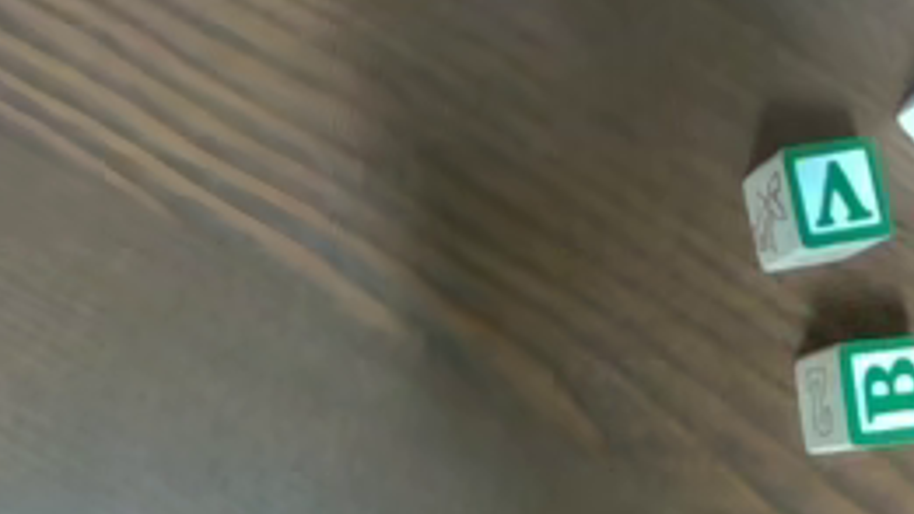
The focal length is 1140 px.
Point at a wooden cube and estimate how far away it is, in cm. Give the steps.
Location: (814, 187)
Opposite edges: (749, 217), (883, 190)
Span in the image = sqrt((883 - 749)^2 + (217 - 190)^2) = 137 px
Physical span: about 4.0 cm
Distance from the camera = focal length * physical span / span in the image = 1140 * 4.0 / 137 = 33.3 cm
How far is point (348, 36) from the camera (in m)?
0.33
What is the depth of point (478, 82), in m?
0.34
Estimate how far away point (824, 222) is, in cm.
32.6
